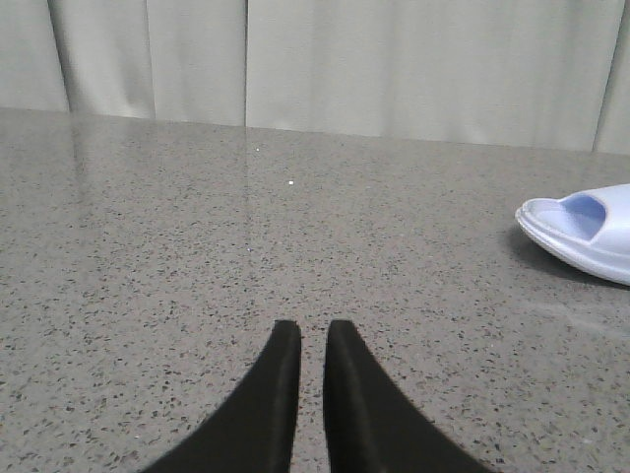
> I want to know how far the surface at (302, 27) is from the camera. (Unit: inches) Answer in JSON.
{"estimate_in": 22.3}
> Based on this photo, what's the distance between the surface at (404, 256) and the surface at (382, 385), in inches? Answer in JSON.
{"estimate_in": 9.9}
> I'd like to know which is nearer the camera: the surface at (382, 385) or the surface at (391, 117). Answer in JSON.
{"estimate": "surface at (382, 385)"}
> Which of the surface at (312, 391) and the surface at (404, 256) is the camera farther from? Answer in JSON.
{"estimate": "surface at (404, 256)"}
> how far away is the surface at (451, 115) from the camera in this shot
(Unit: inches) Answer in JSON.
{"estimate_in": 23.8}
